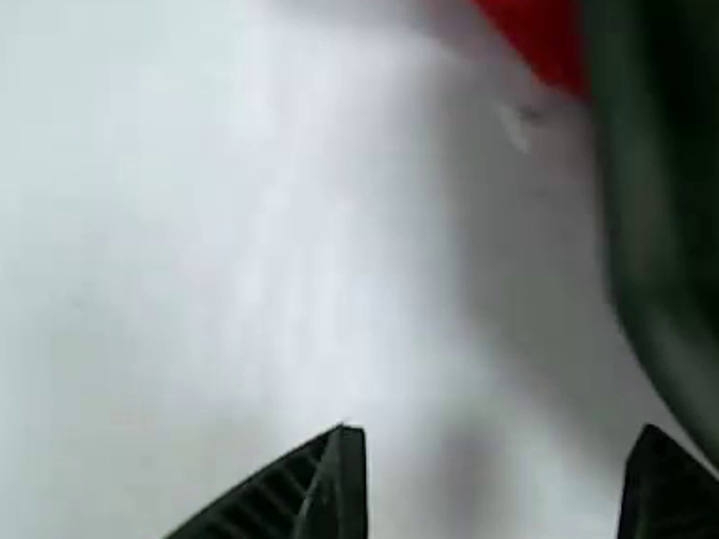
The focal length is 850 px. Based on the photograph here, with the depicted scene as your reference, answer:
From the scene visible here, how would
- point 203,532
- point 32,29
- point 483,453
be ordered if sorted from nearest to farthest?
point 203,532 → point 483,453 → point 32,29

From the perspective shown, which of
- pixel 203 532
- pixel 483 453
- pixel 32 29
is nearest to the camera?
pixel 203 532

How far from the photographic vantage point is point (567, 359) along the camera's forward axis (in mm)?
168

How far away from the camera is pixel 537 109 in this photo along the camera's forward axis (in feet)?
0.628

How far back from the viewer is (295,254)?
18.9cm

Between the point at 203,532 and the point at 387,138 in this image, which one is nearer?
the point at 203,532

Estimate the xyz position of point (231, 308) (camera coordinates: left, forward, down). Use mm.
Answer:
(28, 186, 9)

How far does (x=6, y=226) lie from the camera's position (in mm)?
207

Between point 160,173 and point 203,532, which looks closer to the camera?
point 203,532

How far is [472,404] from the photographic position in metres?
0.168

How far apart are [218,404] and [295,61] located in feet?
0.290

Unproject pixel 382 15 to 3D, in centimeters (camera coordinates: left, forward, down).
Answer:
(-0.6, 21.3, -6.2)

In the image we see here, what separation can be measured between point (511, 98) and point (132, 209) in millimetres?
91

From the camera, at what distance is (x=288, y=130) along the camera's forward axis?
0.674 feet

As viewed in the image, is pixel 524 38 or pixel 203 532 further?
pixel 524 38

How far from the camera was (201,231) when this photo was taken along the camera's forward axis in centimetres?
19.6

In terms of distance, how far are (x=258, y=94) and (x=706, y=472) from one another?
0.463ft

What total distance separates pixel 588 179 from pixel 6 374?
134 mm

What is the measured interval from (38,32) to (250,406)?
0.402ft

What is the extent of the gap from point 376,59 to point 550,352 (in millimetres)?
85

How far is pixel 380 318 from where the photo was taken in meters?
0.179

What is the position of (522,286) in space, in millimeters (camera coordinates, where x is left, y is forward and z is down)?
(-34, 176, 3)

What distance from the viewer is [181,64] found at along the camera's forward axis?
221 millimetres
